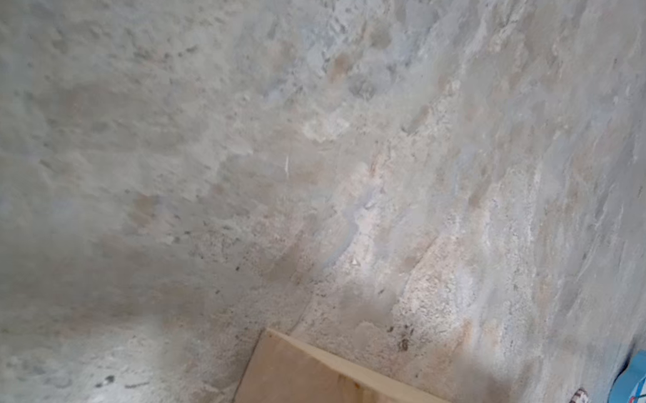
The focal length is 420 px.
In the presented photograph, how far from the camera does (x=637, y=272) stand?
36.8cm

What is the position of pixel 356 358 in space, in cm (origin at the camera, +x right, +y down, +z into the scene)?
(1.1, 5.3, 14.4)

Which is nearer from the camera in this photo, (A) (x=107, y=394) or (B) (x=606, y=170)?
(A) (x=107, y=394)

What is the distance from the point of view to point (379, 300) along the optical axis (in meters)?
0.15

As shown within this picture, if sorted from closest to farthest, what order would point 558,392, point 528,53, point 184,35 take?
point 184,35 → point 528,53 → point 558,392

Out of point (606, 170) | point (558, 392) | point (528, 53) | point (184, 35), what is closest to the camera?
point (184, 35)

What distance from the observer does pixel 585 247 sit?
0.28 metres

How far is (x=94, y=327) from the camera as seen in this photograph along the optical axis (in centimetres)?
8.2

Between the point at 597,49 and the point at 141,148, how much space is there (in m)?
0.23

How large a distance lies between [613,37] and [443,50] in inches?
5.60

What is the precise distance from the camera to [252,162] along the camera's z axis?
107 millimetres

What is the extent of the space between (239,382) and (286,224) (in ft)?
0.14

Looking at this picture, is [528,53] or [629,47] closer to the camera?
[528,53]

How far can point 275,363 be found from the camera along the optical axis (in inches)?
4.12

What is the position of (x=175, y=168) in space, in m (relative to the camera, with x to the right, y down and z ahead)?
(-0.033, -0.006, 0.093)

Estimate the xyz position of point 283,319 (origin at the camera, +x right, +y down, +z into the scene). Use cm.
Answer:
(-1.2, 3.3, 11.8)

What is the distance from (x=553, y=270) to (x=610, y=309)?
0.442ft

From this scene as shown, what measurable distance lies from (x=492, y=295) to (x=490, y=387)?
5.3 centimetres

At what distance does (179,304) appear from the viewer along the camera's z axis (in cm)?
9.5

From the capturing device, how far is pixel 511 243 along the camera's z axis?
20.9cm

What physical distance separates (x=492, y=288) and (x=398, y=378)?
2.73 inches

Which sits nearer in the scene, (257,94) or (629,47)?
(257,94)

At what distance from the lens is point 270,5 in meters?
0.11
